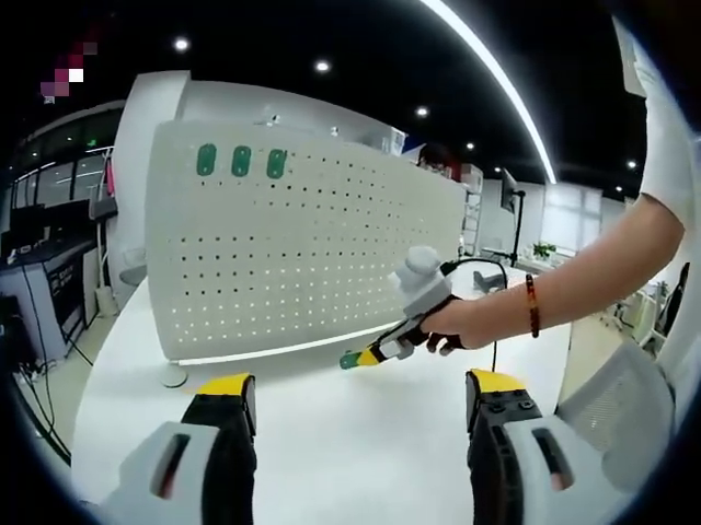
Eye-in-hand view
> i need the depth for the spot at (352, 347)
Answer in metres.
0.435
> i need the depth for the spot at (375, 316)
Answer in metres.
0.497
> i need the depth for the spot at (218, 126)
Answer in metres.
0.231
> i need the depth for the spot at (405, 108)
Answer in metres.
2.969
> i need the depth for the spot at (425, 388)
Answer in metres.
0.325
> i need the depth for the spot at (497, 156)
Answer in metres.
3.959
